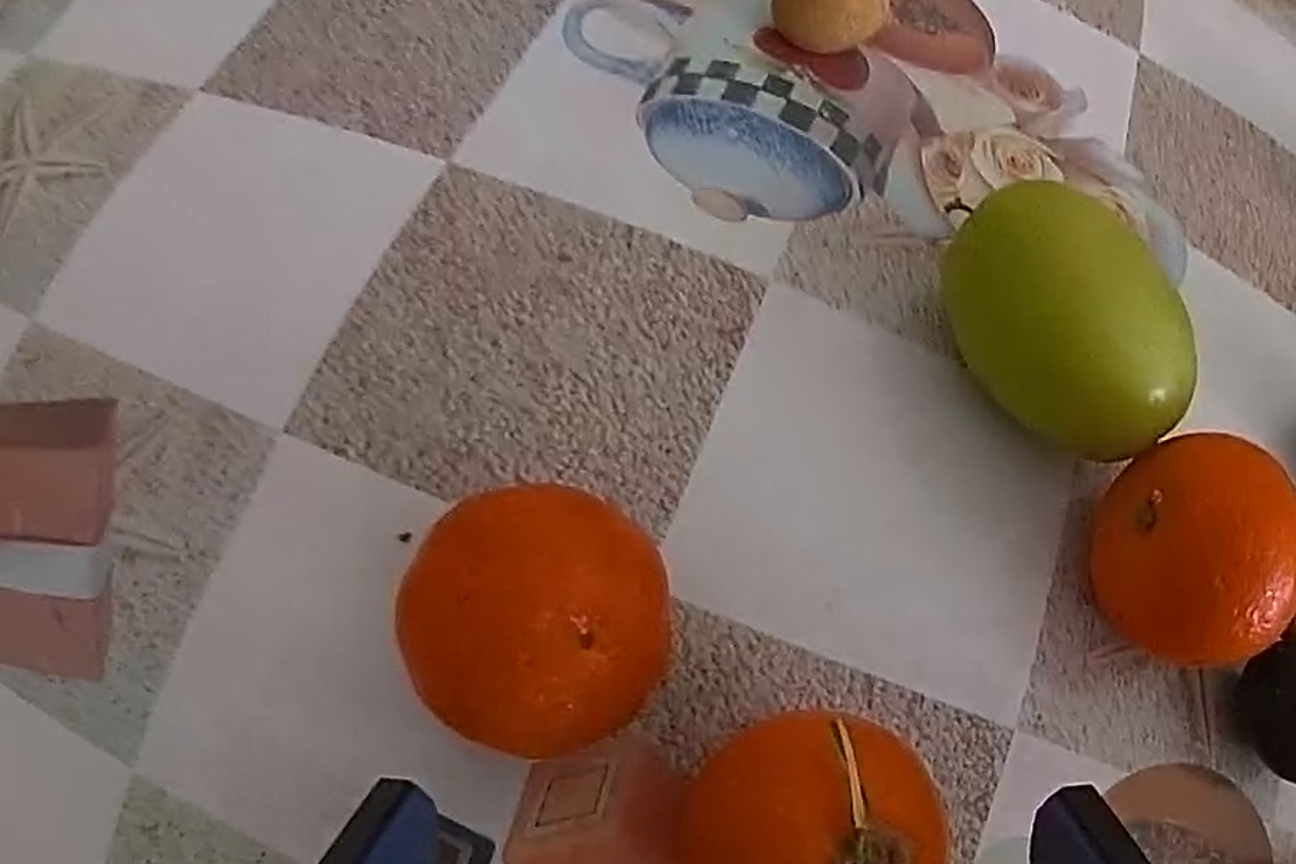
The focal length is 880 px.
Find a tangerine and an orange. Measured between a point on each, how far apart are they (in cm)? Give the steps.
Tangerine: at (812, 823), depth ≈ 10.2 cm
Orange: at (534, 609), depth ≈ 10.2 cm
Difference in the image plane ≈ 4.2 cm
Depth difference = 10.2 − 10.2 = 0.0 cm
Straight-line distance = √(difference in the image plane² + depth difference²) = √(4.2² + 0.0²) = 4.2 cm
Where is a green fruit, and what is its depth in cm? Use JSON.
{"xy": [1067, 317], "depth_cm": 12.7}
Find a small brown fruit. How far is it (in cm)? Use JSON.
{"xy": [827, 7], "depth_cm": 15.8}
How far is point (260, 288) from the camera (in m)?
0.14
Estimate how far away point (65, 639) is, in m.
0.12
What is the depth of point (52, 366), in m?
0.13
